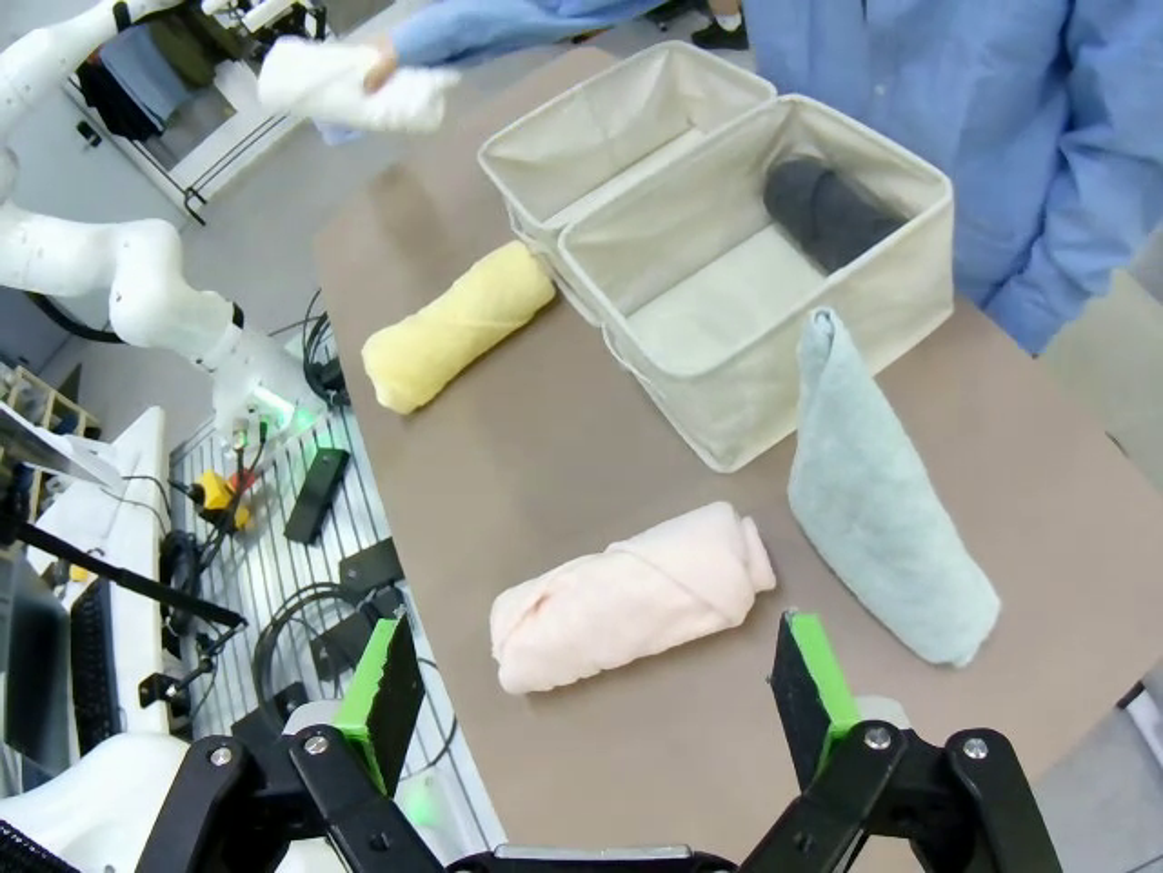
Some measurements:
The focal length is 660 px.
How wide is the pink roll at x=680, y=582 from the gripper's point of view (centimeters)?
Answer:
Maybe 8.3 cm.
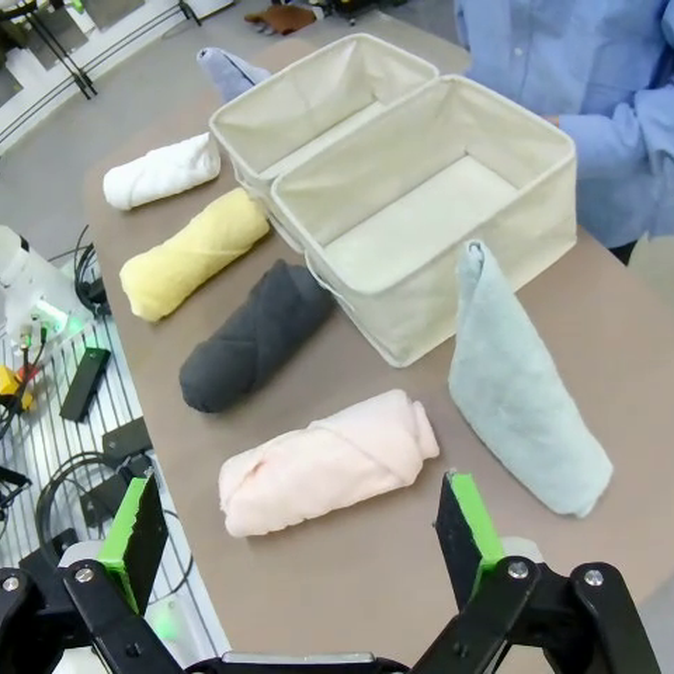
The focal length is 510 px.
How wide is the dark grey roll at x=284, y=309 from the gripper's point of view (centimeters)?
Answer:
Maybe 8.2 cm.
